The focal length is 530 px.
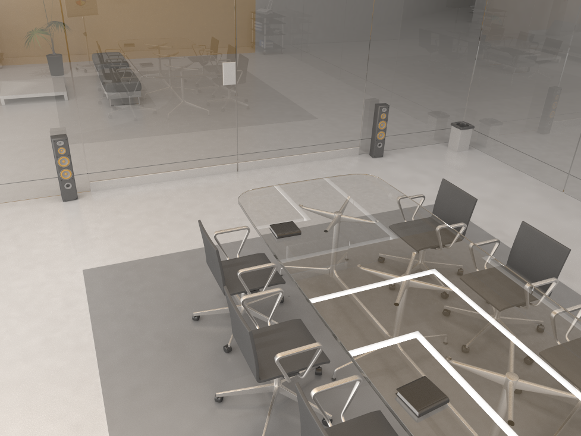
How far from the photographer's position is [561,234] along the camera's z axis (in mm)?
5368

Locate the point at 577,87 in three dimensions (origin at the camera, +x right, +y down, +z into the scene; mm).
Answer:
(3180, -1452, 5865)

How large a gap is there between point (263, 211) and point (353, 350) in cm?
159

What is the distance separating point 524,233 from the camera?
3.84 meters

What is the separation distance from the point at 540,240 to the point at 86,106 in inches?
174

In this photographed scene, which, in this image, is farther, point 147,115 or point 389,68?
point 389,68

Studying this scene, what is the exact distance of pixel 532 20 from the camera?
6253 mm

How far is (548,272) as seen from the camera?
3672 mm

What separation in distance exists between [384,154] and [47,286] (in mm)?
4541

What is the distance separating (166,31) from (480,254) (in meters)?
3.81

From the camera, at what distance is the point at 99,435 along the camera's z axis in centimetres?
306

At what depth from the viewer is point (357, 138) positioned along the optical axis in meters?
6.96

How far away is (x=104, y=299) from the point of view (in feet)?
13.6

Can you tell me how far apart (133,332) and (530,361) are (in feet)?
8.62

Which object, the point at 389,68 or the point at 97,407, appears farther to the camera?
the point at 389,68

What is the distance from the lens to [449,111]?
7.41 m

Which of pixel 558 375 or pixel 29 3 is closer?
pixel 558 375

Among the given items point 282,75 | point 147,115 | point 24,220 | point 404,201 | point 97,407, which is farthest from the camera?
point 282,75

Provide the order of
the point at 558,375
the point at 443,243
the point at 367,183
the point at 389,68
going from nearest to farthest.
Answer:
the point at 558,375 < the point at 443,243 < the point at 367,183 < the point at 389,68

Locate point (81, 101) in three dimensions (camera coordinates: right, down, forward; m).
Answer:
(-2.13, -1.19, 5.37)

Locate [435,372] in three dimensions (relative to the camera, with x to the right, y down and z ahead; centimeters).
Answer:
(71, 76, 260)

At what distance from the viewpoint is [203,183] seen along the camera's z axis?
6126 mm

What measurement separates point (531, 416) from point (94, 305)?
3121 millimetres
